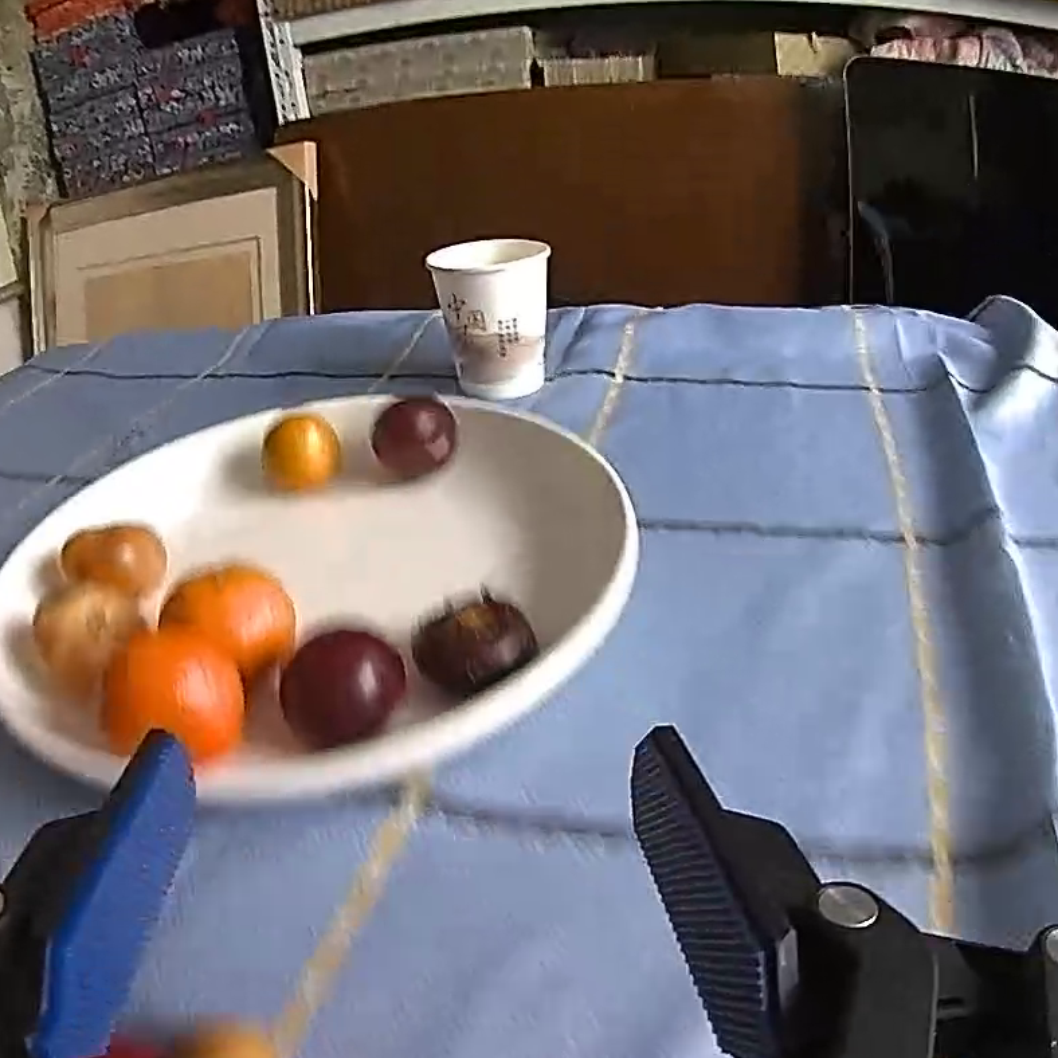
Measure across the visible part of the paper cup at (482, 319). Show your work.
True size ≈ 5.9 cm
Edges: (445, 319), (545, 319)
Size in pixels = 545 − 445 = 100 px
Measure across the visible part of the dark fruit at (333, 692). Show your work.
True size ≈ 3.9 cm
Edges: (294, 732), (385, 641)
Size in pixels = √((385 − 294)² + (732 − 641)²) = 129 px
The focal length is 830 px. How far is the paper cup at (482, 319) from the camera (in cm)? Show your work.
Depth = focal length × true size ÷ size in pixels = 830 × 5.9 ÷ 100 = 49.0 cm
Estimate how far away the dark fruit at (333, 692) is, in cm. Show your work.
Depth = focal length × true size ÷ size in pixels = 830 × 3.9 ÷ 129 = 25.1 cm
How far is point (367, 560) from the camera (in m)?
0.35
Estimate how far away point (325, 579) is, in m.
0.34
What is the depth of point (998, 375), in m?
0.41
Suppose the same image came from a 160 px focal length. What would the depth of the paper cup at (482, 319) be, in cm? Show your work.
Depth = focal length × true size ÷ size in pixels = 160 × 5.9 ÷ 100 = 9.4 cm
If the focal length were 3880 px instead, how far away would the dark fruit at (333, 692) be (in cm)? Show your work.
Depth = focal length × true size ÷ size in pixels = 3880 × 3.9 ÷ 129 = 117.3 cm
